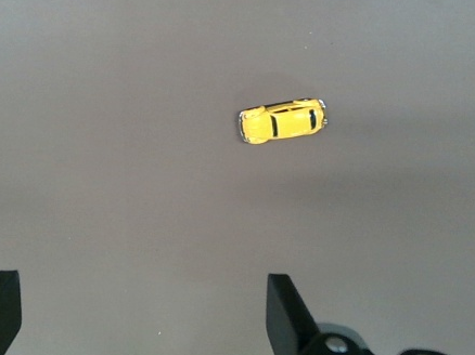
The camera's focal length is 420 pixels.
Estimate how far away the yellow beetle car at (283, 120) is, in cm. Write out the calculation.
Physical size ≈ 11.2 cm
Opposite edges: (240, 128), (325, 113)
Size in the image = √((325 - 240)² + (128 - 113)²) = 86 px
Depth = focal length · physical size / size in the image = 420 · 11.2 / 86 = 54.7 cm
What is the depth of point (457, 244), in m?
0.597
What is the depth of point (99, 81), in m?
0.565
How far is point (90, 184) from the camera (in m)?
0.596
